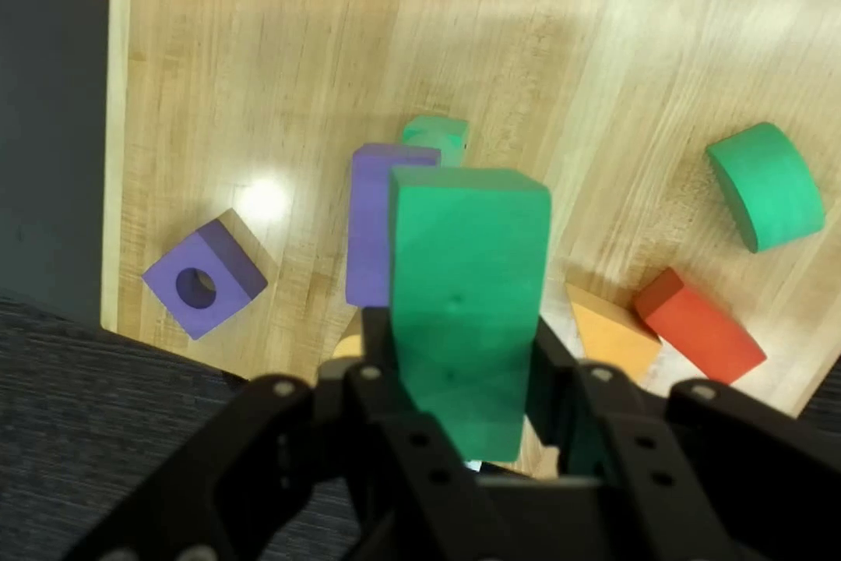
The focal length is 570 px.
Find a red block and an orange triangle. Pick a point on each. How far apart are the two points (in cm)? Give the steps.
Red block: pixel (678, 312), depth: about 38.9 cm
Orange triangle: pixel (619, 341), depth: about 40.7 cm
Gap across the image: about 3.8 cm
Depth gap = 40.7 - 38.9 = 1.8 cm
Straight-line distance = sqrt(gap across the image^2 + depth gap^2) = sqrt(3.8^2 + 1.8^2) = 4.2 cm
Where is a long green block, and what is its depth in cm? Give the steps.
Location: (432, 131)
Opposite edges: (403, 134), (466, 146)
Size in pixels = sqrt((466 - 403)^2 + (146 - 134)^2) = 64 px
Actual size: about 4.4 cm
Depth = focal length * actual size / size in pixels = 570 * 4.4 / 64 = 39.2 cm
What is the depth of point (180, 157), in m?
0.487
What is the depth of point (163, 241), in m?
0.523
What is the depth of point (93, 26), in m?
1.526
